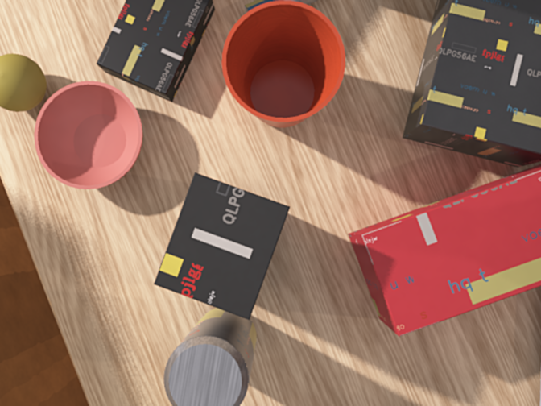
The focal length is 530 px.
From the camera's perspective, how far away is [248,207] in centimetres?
33.5

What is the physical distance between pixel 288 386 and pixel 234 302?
0.159m

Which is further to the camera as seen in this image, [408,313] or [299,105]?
[299,105]

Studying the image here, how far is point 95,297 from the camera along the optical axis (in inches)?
18.11

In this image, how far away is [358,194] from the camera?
1.514 feet

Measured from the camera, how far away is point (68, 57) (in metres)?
0.471

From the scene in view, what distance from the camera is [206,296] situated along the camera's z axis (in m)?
0.333

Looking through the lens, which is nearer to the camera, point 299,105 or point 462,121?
point 462,121

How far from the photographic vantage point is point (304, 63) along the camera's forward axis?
0.454m

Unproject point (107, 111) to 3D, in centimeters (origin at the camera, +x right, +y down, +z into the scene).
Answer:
(-14.3, -8.0, 46.2)

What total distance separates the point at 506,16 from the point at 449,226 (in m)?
0.167

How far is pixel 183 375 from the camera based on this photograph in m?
0.323

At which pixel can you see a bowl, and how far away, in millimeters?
(88,134), 463 millimeters

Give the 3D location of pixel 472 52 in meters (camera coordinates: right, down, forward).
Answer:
(0.153, -0.114, 0.403)

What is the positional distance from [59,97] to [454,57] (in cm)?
31.9

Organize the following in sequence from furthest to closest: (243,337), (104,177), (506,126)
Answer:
(104,177)
(506,126)
(243,337)

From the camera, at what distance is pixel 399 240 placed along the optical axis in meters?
0.385

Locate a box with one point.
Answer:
(221,246)

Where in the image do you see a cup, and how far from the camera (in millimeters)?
(283, 62), 464 millimeters

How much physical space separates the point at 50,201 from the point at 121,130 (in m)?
0.089

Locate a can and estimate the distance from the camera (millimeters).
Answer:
(212, 362), 324 millimeters
